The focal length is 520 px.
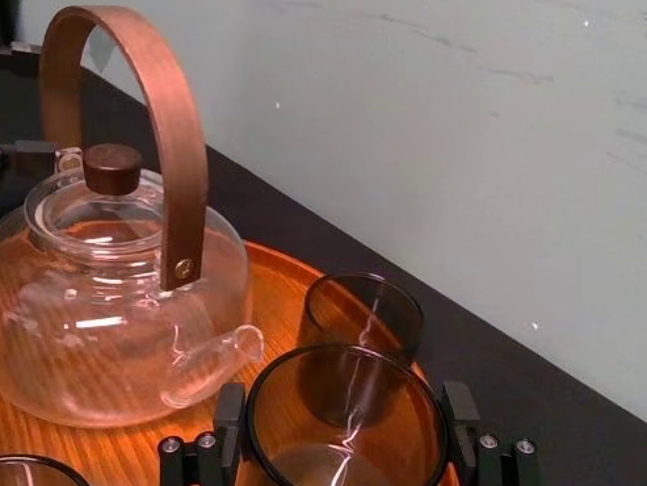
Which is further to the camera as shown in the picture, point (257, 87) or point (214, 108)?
point (214, 108)

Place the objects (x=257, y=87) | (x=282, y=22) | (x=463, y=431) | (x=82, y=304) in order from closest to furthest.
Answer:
(x=463, y=431), (x=82, y=304), (x=282, y=22), (x=257, y=87)

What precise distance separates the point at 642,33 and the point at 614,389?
8.91 inches

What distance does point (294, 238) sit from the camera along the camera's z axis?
0.449m

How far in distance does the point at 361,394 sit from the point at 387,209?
0.866 feet

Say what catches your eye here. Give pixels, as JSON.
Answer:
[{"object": "glass", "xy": [347, 426]}]

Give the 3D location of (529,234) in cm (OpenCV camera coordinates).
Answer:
(14.4, -0.6, 36.1)

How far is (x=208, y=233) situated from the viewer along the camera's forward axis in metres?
0.273

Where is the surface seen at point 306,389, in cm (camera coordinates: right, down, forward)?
(-0.6, 5.5, 19.3)

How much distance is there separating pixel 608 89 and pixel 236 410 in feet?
0.918

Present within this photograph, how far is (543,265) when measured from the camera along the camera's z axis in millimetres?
359

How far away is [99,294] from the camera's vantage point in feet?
0.742

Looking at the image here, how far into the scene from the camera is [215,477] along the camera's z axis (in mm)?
144

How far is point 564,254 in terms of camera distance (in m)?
0.347

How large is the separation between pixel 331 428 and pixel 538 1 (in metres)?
0.281

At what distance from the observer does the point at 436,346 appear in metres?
0.359

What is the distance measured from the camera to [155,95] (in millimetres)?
191

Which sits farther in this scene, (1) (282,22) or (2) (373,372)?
(1) (282,22)
